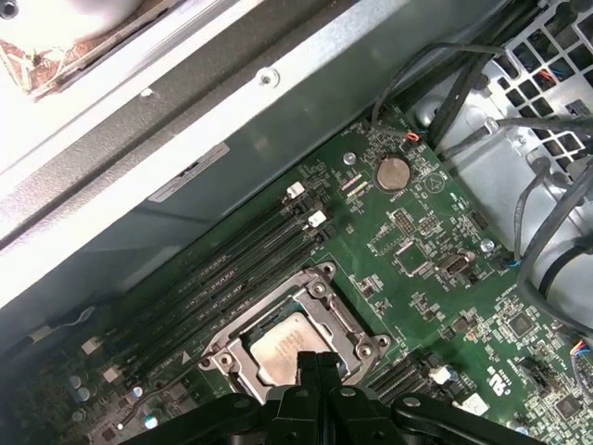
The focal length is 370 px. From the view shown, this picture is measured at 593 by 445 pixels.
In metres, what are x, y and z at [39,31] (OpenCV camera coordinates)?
(-0.163, -0.124, 0.232)

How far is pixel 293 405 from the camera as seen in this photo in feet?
0.341

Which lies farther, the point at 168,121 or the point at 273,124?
the point at 273,124

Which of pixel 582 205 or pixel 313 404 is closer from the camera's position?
pixel 313 404

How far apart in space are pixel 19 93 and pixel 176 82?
9.71 inches

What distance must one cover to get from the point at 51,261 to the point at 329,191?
17.0 centimetres

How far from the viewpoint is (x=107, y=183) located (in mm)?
78

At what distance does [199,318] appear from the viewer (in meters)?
0.225

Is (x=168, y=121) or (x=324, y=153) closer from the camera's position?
(x=168, y=121)

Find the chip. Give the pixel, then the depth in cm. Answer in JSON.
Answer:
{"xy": [283, 348], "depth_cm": 21.7}

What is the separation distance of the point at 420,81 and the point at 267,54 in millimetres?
197

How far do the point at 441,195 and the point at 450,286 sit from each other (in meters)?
0.057

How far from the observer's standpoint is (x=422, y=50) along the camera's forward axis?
0.186m

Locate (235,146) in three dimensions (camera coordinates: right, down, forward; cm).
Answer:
(-2.0, -2.8, 12.6)

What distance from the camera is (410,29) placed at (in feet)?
0.473

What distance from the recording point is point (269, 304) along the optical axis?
8.82 inches

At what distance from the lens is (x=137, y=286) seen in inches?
8.90

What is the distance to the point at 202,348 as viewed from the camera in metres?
0.225
